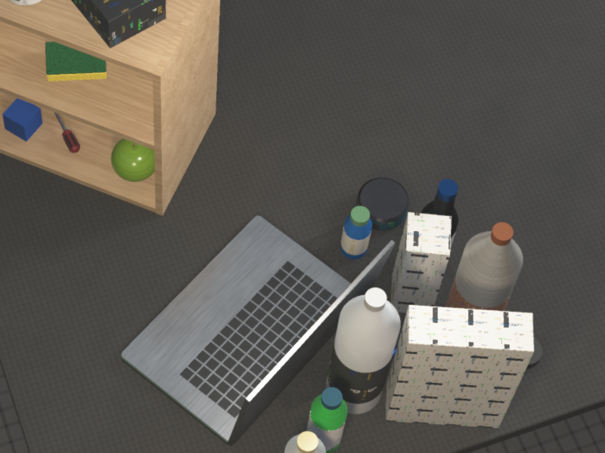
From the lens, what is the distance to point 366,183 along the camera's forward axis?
2.62m

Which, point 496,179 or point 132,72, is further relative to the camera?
point 496,179

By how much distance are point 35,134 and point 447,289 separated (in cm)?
72.8

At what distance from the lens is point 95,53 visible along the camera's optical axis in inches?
89.54

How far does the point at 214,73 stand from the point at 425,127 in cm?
38.7

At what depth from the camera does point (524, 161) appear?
8.871ft

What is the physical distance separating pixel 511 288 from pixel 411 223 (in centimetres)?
17.9

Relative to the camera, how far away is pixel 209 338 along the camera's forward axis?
8.162 ft

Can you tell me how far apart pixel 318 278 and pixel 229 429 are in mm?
295

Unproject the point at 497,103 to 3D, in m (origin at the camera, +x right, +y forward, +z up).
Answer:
(0.336, 2.759, 0.212)

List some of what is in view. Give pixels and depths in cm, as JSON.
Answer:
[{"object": "box", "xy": [420, 260], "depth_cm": 239.3}]

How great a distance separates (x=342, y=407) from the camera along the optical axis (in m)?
2.32

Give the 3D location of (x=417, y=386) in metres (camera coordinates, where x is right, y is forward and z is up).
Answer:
(0.168, 2.334, -0.234)

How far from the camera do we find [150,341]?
247.8 cm

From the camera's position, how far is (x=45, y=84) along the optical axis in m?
2.47

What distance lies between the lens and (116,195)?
2.61 metres

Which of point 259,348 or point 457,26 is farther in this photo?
point 457,26

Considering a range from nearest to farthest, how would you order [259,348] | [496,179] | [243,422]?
[243,422], [259,348], [496,179]
